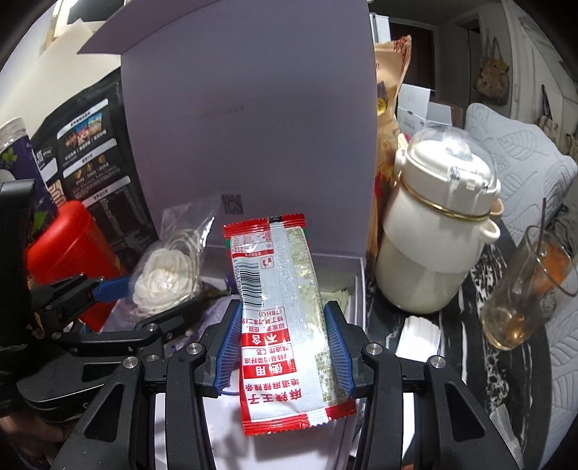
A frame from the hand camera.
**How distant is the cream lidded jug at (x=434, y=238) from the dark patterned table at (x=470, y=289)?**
149 millimeters.

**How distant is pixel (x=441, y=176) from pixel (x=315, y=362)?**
129 millimeters.

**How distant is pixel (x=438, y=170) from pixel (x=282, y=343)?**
137 millimeters.

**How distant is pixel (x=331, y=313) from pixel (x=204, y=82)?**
176 millimeters.

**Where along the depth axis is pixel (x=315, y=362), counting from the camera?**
97 millimeters.

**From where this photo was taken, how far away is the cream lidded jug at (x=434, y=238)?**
128 millimeters.

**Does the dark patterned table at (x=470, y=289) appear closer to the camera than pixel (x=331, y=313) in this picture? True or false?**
False.

